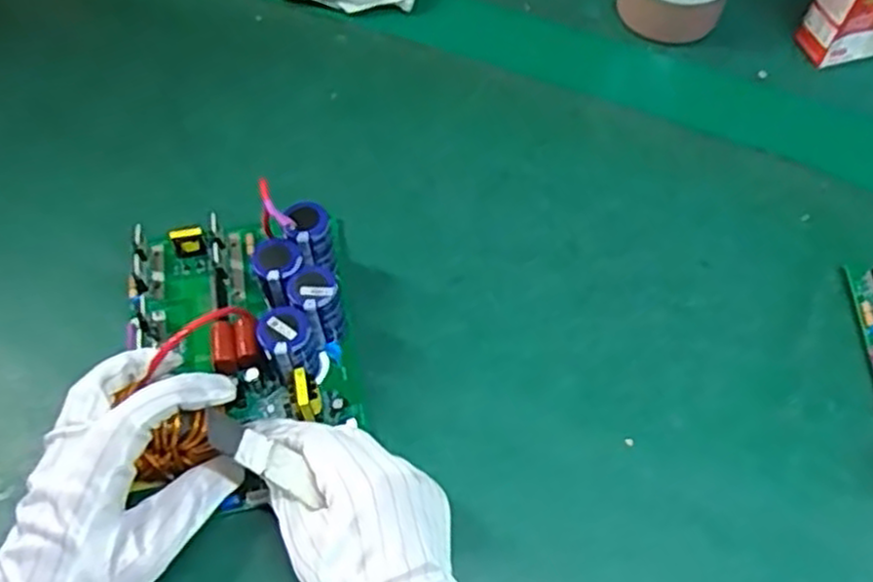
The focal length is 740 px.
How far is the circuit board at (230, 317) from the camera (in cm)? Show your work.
Opposite edges: (261, 179), (259, 420)
True size ≈ 14.0 cm
Apparent size = √((261 − 259)² + (420 − 179)²) = 241 px
Distance = focal length × true size / apparent size = 740 × 14.0 / 241 = 43.0 cm
